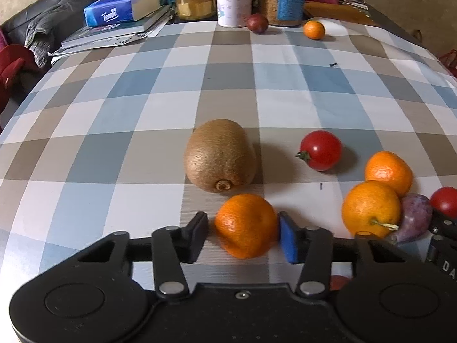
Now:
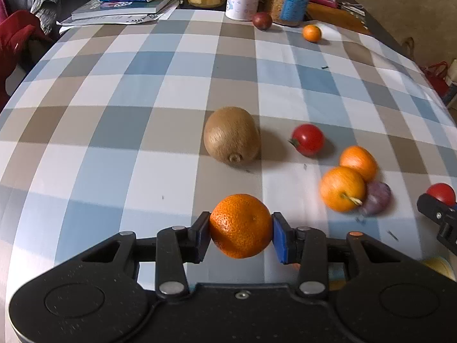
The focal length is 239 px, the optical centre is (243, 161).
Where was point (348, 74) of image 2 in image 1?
[360, 69]
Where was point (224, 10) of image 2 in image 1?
[216, 18]
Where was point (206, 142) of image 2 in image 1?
[186, 167]
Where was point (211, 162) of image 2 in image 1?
[198, 192]
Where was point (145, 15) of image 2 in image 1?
[133, 35]
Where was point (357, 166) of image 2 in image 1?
[389, 178]
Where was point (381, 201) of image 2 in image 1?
[419, 221]
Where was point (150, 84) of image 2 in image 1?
[133, 105]
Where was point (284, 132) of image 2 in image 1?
[291, 145]
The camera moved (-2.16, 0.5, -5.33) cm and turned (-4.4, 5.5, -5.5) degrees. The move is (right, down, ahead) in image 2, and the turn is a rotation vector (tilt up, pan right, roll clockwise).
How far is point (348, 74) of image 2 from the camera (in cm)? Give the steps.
In image 1: (360, 69)
Lens distortion: too large to triangulate
Depth by eye ≈ 36.6 cm
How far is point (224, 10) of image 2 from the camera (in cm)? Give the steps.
In image 1: (216, 18)
Lens distortion: too large to triangulate
Depth by eye ≈ 44.7 cm
